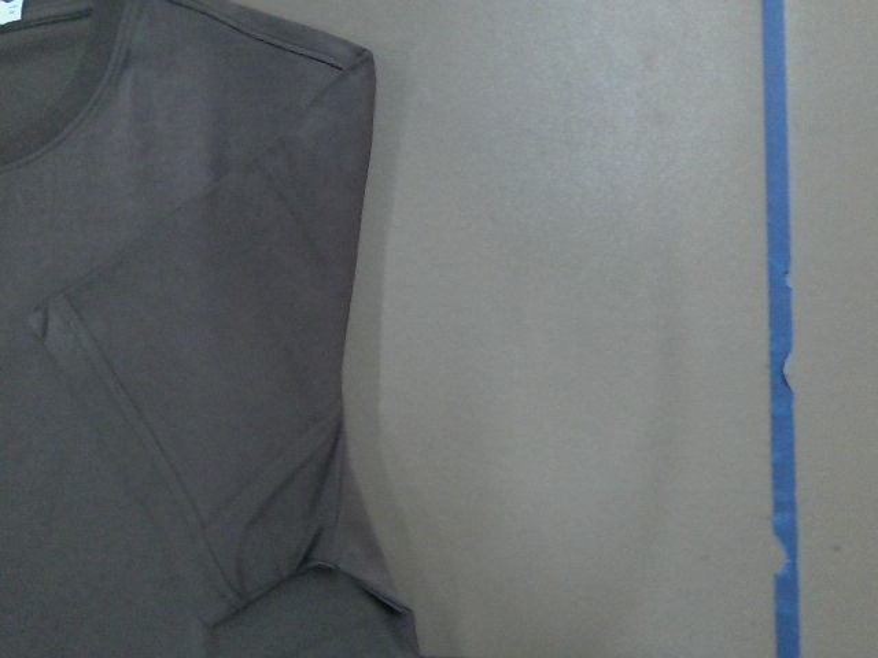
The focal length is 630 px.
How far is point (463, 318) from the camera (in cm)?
29.4
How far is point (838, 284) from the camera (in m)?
0.279
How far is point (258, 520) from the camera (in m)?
0.291
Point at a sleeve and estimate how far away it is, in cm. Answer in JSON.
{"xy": [196, 348], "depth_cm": 30.5}
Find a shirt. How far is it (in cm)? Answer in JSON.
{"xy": [187, 137], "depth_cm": 31.5}
